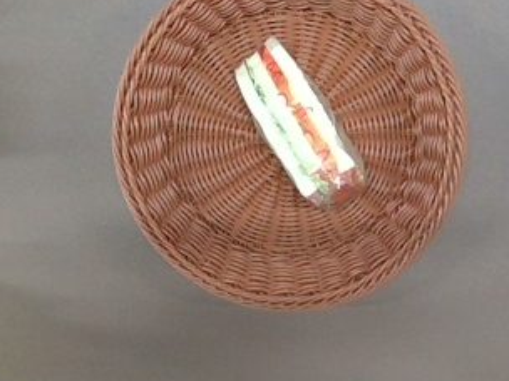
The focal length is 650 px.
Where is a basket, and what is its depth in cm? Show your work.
Position in the image: (211, 194)
Endpoints: (113, 131), (464, 131)
Size in pixels = 464 - 113 = 351 px
True size ~ 29.0 cm
Depth = focal length * true size / size in pixels = 650 * 29.0 / 351 = 53.7 cm
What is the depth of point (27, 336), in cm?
64.3
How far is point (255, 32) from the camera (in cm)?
55.5
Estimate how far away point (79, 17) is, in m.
0.57
